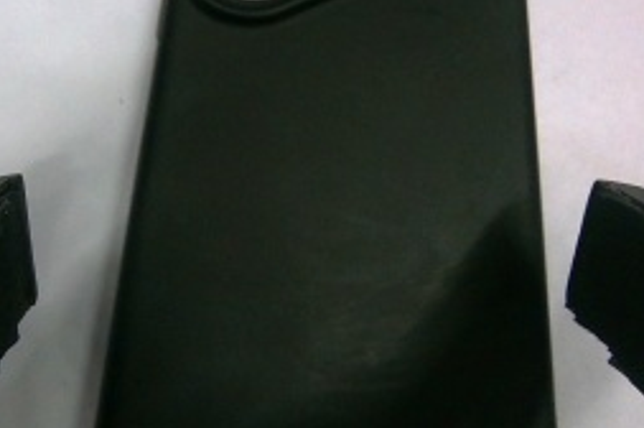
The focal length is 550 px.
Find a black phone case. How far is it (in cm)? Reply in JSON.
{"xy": [329, 352], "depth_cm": 8.6}
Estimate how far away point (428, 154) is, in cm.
9.5
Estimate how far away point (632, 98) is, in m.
0.122
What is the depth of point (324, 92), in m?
0.098
